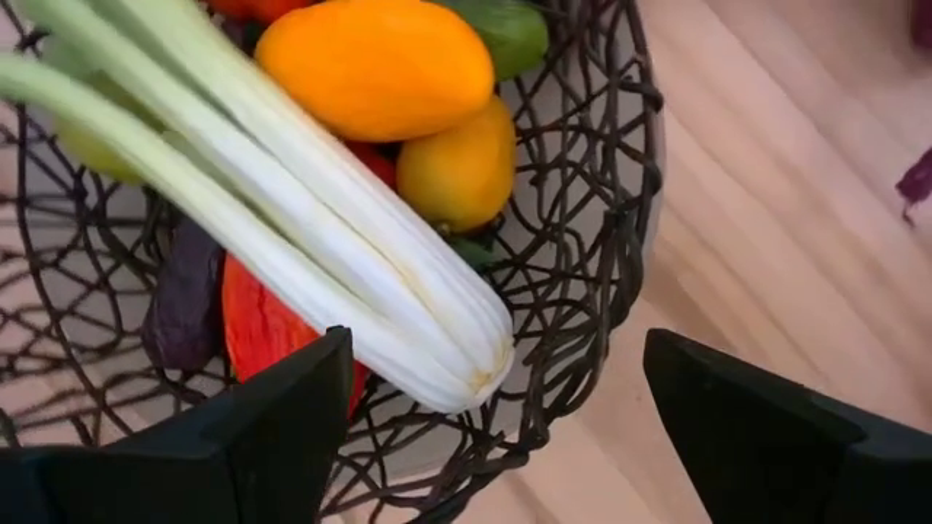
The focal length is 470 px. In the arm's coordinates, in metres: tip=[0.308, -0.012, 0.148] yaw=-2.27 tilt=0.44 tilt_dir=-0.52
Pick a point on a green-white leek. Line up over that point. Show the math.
Green-white leek: pixel (293, 219)
Spot straight below the gripper: (505, 330)
Gap right in the image ≈ -0.077 m
Gap up in the image ≈ 0.041 m
Image right, in the arm's axes = (cos(yaw), sin(yaw)) = (cos(-2.27), sin(-2.27)) = (-0.644, -0.765)
Image up, in the arm's axes = (-sin(yaw), cos(yaw)) = (0.765, -0.644)
Move = gap right × image right + gap up × image up = -0.077 × (-0.644, -0.765) + 0.041 × (0.765, -0.644) = (0.081, 0.033) m
New position = tip + move = (0.308, -0.012) + (0.081, 0.033) = (0.389, 0.021) m
Distance to move = √(0.081² + 0.033²) = 0.087 m
Lined up already (within 0.02 m)? 0.087 ≥ 0.02, so no
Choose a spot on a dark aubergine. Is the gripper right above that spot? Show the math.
Dark aubergine: pixel (187, 297)
Spot straight below the gripper: (505, 330)
Gap right in the image ≈ -0.147 m
Gap up in the image ≈ 0.011 m
Image right, in the arm's axes = (cos(yaw), sin(yaw)) = (cos(-2.27), sin(-2.27)) = (-0.644, -0.765)
Image up, in the arm's axes = (-sin(yaw), cos(yaw)) = (0.765, -0.644)
Move = gap right × image right + gap up × image up = -0.147 × (-0.644, -0.765) + 0.011 × (0.765, -0.644) = (0.103, 0.105) m
New position = tip + move = (0.308, -0.012) + (0.103, 0.105) = (0.411, 0.093) m
Distance to move = √(0.103² + 0.105²) = 0.147 m
Lined up (within 0.02 m)? 0.147 ≥ 0.02, so no
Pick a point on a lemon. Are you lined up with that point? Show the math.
Lemon: pixel (459, 168)
Spot straight below the gripper: (505, 330)
Gap right in the image ≈ -0.019 m
Gap up in the image ≈ 0.068 m
Image right, in the arm's axes = (cos(yaw), sin(yaw)) = (cos(-2.27), sin(-2.27)) = (-0.644, -0.765)
Image up, in the arm's axes = (-sin(yaw), cos(yaw)) = (0.765, -0.644)
Move = gap right × image right + gap up × image up = -0.019 × (-0.644, -0.765) + 0.068 × (0.765, -0.644) = (0.064, -0.029) m
New position = tip + move = (0.308, -0.012) + (0.064, -0.029) = (0.372, -0.041) m
Distance to move = √(0.064² + (-0.029)²) = 0.070 m
Lined up (within 0.02 m)? 0.070 ≥ 0.02, so no
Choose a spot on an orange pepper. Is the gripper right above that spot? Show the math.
Orange pepper: pixel (372, 66)
Spot straight below the gripper: (505, 330)
Gap right in the image ≈ -0.049 m
Gap up in the image ≈ 0.097 m
Image right, in the arm's axes = (cos(yaw), sin(yaw)) = (cos(-2.27), sin(-2.27)) = (-0.644, -0.765)
Image up, in the arm's axes = (-sin(yaw), cos(yaw)) = (0.765, -0.644)
Move = gap right × image right + gap up × image up = -0.049 × (-0.644, -0.765) + 0.097 × (0.765, -0.644) = (0.106, -0.025) m
New position = tip + move = (0.308, -0.012) + (0.106, -0.025) = (0.414, -0.037) m
Distance to move = √(0.106² + (-0.025)²) = 0.109 m
Lined up (within 0.02 m)? 0.109 ≥ 0.02, so no
